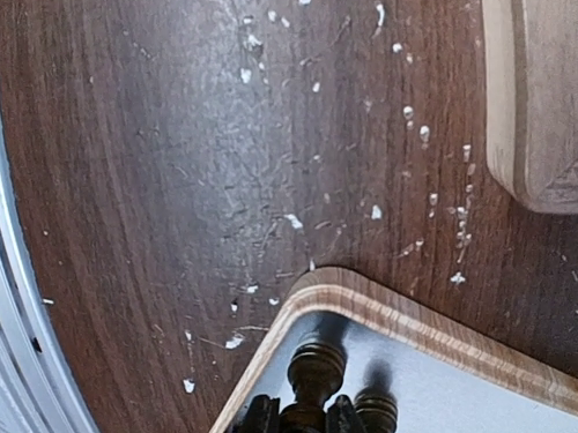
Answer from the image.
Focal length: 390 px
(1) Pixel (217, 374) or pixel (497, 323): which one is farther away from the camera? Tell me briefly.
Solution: Pixel (217, 374).
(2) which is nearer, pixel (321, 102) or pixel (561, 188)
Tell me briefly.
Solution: Going with pixel (561, 188).
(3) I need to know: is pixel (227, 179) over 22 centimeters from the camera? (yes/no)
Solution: No.
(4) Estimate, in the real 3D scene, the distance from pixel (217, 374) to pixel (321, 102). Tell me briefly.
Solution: I'd say 9.6 centimeters.
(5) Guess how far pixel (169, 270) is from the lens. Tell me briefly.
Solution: 11.8 centimeters, roughly.
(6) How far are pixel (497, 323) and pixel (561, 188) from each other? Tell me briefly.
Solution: Around 5.3 centimeters, point to point.
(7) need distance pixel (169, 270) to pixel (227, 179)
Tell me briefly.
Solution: They're about 3.7 centimeters apart.
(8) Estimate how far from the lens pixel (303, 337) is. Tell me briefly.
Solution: It's 10.9 centimeters away.
